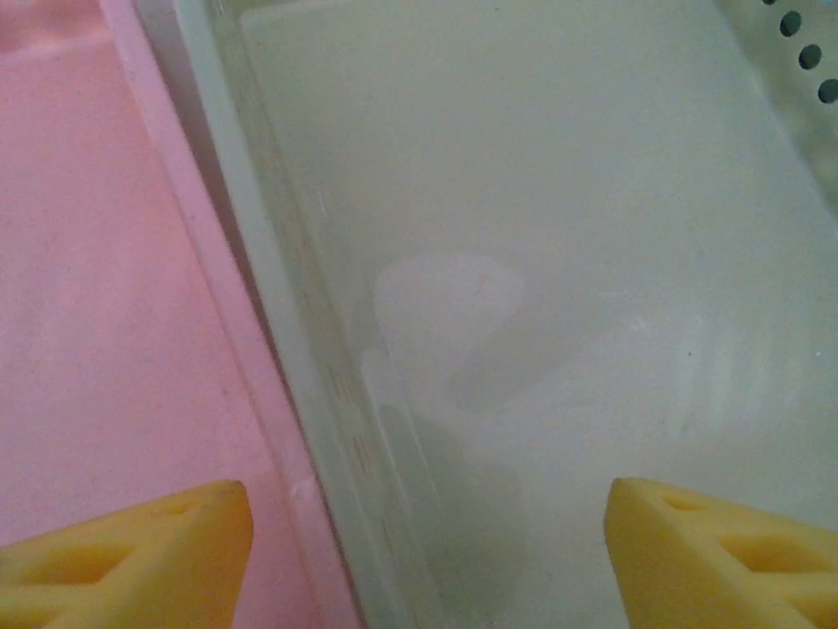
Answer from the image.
Q: The pink basket located at (92, 329) should sit in the middle of the final image. Adding canvas is not allowed, only trimming: which side, right or left?
A: Right
Q: Relative to the green basket located at (563, 197), is steering to the left a move away from or toward it?
A: Away from
